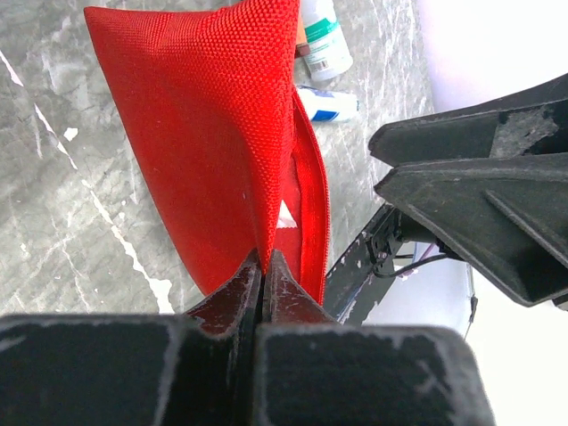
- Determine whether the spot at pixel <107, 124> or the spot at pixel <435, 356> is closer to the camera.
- The spot at pixel <435, 356>
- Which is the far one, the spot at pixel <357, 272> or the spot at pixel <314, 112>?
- The spot at pixel <357, 272>
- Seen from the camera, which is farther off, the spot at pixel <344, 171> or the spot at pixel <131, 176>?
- The spot at pixel <344, 171>
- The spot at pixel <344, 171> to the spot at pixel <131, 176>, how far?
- 27 cm
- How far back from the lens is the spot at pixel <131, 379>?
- 3 cm
